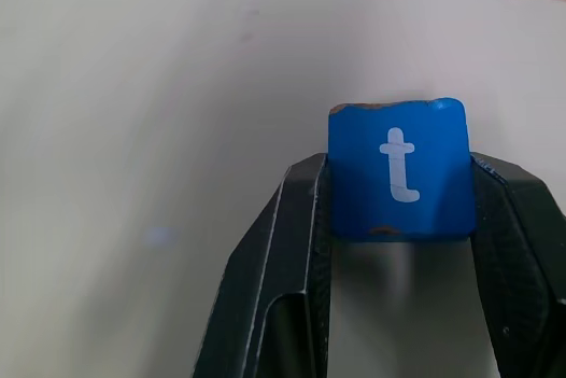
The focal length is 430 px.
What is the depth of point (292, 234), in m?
0.07
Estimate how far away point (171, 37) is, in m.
0.13
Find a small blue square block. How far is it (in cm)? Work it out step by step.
Location: (398, 156)
Edges: (397, 104), (404, 239)
Apparent size = sqrt((404 - 397)^2 + (239 - 104)^2) = 135 px
Physical size ≈ 3.1 cm
Distance = focal length * physical size / apparent size = 430 * 3.1 / 135 = 9.9 cm
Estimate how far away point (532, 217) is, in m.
0.07
